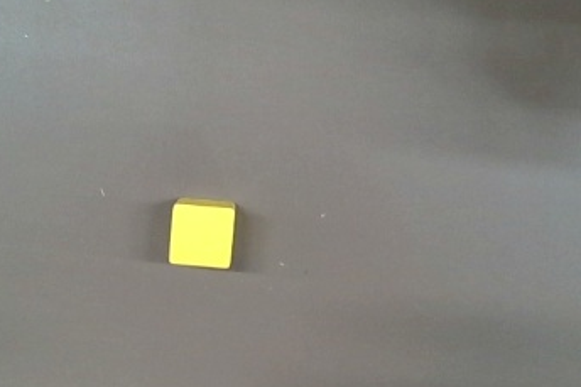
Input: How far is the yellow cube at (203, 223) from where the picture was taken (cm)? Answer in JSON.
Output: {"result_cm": 52.7}
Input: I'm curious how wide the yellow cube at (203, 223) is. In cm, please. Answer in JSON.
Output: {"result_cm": 5.0}
